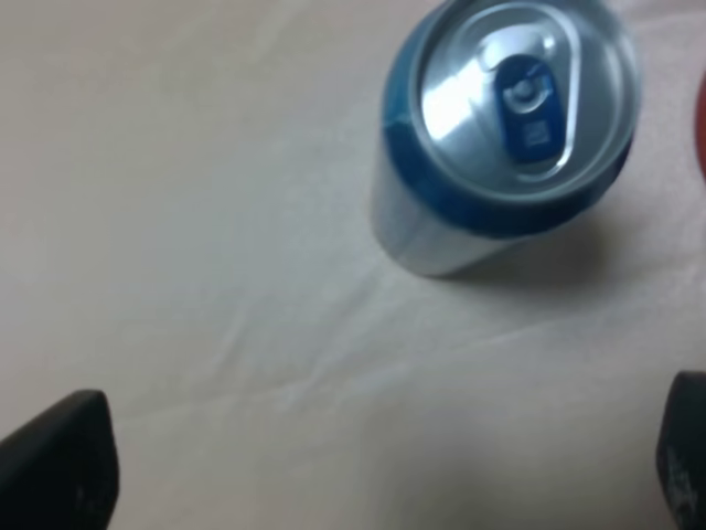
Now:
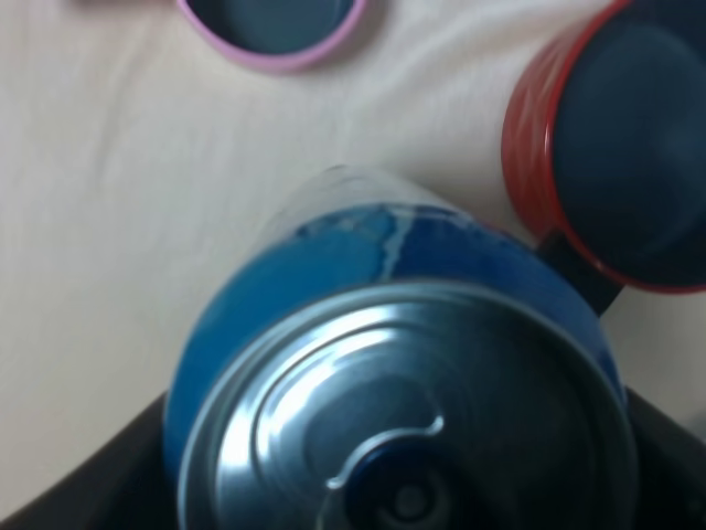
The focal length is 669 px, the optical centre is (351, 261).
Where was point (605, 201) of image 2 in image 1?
out of view
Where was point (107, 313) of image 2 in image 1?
[228, 173]
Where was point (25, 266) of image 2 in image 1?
[162, 106]
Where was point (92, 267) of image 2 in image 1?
[227, 122]
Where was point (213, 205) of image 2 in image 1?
[366, 87]
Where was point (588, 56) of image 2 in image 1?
out of view
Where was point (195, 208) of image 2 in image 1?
[348, 85]
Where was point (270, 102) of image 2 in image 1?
out of view
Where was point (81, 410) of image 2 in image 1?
[170, 271]
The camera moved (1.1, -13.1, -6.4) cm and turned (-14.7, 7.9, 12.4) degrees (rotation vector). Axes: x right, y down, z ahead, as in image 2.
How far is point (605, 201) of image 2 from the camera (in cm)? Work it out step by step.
In image 1: out of view, so can't triangulate
Depth ≈ 38.4 cm
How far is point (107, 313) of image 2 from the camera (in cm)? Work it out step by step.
In image 1: (228, 173)
Lens distortion: small
Without the rotation = (228, 173) rotated by (14.7, -7.9, -12.4) degrees = (80, 25)
Shift in y = 25 - 313 = -288 px
Pixels from centre = 25 - 261 = -236 px
Depth = (focal length * move down - pixels from centre * move ahead) / shift = (669 * (-13.1) - (-236) * (-6.4)) / (-288) = (-8763.9 - 1510.4) / (-288) = -10274.3 / (-288) = 35.7 cm
